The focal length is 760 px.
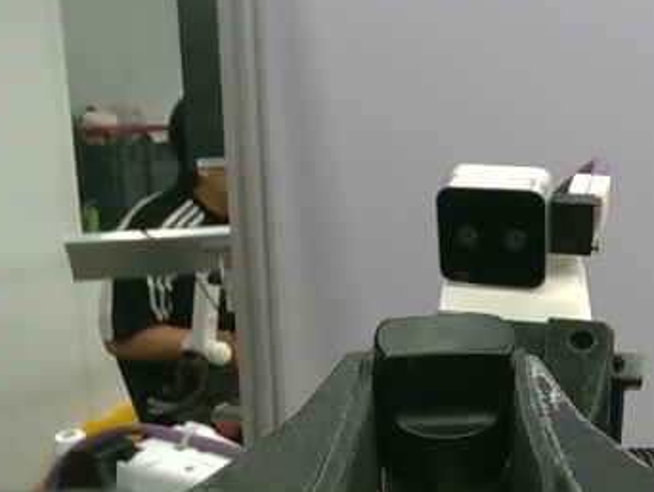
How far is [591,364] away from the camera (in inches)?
9.30

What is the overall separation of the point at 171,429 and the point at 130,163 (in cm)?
301.2

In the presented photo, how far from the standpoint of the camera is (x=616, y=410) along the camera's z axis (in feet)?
0.83

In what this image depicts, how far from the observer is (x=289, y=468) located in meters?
0.09

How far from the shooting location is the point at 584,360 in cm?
23.8

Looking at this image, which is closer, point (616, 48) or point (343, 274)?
point (616, 48)

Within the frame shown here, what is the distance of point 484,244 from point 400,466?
0.529 feet

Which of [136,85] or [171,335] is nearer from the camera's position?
[171,335]

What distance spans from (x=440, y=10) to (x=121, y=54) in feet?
9.47

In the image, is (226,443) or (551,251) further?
(226,443)

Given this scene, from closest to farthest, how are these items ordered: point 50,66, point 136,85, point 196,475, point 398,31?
point 196,475, point 398,31, point 50,66, point 136,85

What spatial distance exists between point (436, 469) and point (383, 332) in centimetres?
2.6

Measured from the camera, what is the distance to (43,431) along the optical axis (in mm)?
2862

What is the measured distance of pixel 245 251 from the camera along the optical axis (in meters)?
0.75

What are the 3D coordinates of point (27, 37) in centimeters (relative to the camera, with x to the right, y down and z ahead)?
(-102.2, -71.9, 283.5)

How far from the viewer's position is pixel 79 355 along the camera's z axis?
2999mm

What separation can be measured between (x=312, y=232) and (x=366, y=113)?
12.6cm

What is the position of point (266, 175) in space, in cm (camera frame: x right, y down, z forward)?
(-5.5, -6.7, 74.2)

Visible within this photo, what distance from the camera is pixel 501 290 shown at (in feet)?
0.93

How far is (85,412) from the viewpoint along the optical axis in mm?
3018

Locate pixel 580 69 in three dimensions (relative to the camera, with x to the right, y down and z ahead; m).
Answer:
(0.207, -0.145, 0.599)

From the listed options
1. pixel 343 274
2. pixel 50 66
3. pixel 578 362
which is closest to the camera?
pixel 578 362

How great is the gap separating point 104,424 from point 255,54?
8.626ft
